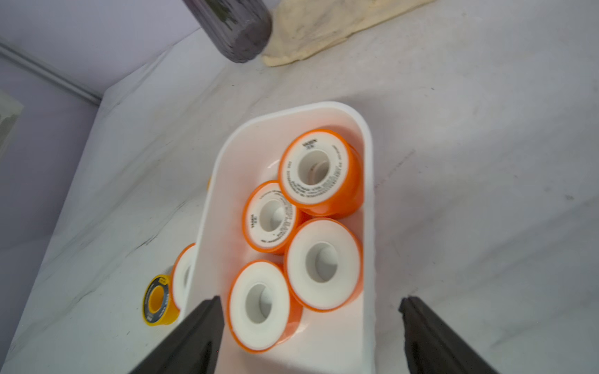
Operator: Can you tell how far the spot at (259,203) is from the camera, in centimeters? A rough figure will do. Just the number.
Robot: 26
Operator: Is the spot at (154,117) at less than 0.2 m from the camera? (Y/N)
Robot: N.
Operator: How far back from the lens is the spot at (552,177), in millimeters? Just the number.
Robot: 166
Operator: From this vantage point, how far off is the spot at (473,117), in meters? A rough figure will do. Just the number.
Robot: 0.20
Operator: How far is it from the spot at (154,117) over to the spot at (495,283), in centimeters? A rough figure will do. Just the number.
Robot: 59
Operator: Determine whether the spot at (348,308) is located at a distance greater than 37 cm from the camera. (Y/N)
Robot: N.
